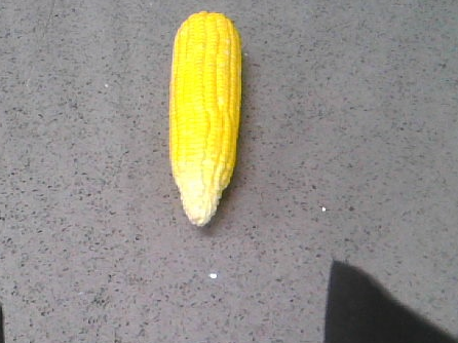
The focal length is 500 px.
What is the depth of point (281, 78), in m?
0.404
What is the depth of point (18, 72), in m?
0.414
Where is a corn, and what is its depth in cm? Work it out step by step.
Position in the image: (205, 79)
Endpoints: (170, 117), (238, 120)
Size in pixels = sqrt((238 - 170)**2 + (120 - 117)**2) = 68 px
Actual size ~ 4.5 cm
Depth = focal length * actual size / size in pixels = 500 * 4.5 / 68 = 33.1 cm
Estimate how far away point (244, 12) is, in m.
0.461
